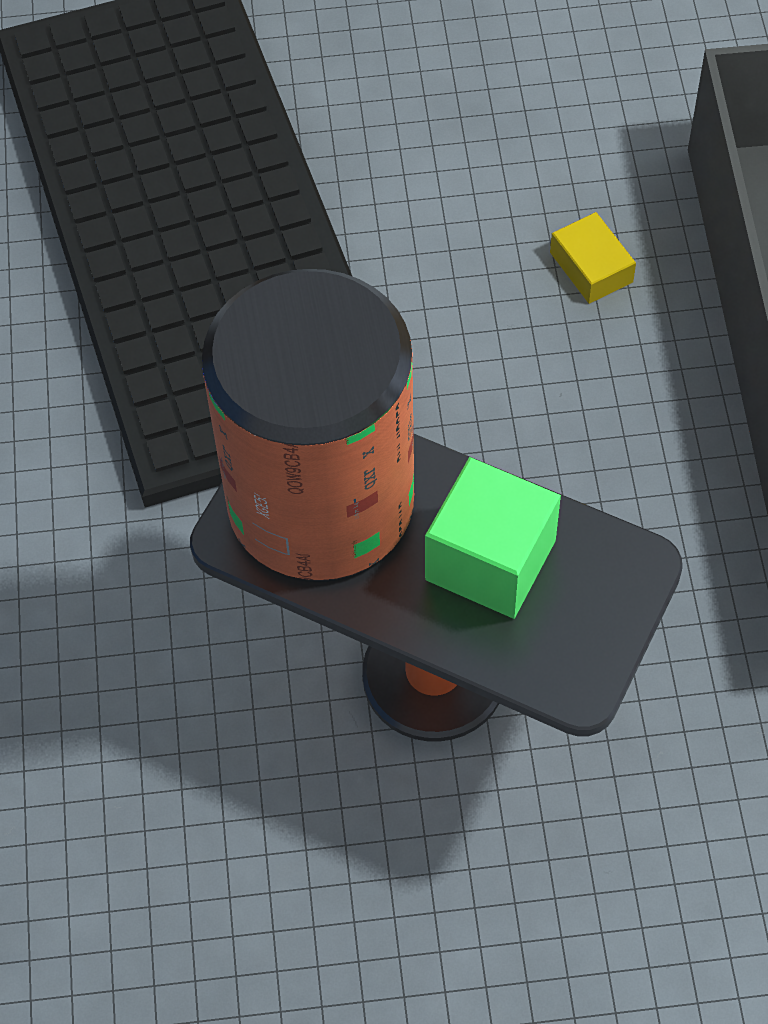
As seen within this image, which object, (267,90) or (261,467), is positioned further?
(267,90)

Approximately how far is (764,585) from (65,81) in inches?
17.54

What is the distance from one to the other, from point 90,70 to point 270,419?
42.3cm

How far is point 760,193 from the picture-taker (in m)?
1.020

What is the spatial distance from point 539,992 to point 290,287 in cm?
31.1

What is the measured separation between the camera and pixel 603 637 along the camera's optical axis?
772mm

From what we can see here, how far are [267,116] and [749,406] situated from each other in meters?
0.289

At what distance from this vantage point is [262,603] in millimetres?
915

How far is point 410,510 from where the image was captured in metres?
0.789

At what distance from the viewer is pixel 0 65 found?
1075 mm

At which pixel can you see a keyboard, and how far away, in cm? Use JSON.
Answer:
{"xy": [164, 200], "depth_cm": 100.7}

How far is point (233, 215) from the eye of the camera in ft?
3.300

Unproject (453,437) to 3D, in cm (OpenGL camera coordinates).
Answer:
(3.3, 3.5, -95.6)

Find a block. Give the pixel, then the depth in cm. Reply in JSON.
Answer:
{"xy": [592, 257], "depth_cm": 98.5}

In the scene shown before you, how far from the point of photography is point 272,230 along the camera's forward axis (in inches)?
39.31

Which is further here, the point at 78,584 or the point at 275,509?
the point at 78,584

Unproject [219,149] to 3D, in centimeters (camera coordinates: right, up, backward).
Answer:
(-8.3, 18.3, -102.3)

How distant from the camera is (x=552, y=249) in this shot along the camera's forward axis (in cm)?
100.2

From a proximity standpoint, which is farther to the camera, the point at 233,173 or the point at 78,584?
the point at 233,173
